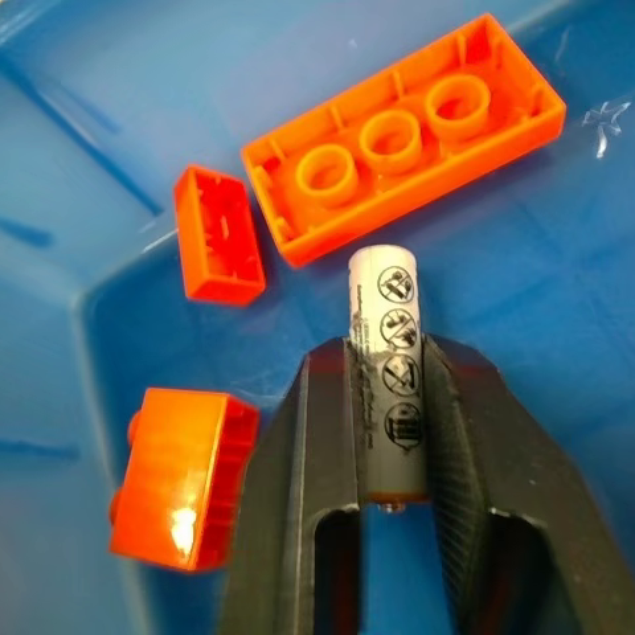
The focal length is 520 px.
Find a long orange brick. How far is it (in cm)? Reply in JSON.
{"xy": [402, 146], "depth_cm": 11.7}
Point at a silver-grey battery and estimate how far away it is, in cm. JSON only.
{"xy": [385, 332], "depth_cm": 9.6}
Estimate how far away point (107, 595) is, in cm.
10.0
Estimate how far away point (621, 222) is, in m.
0.107
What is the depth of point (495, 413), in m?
0.070
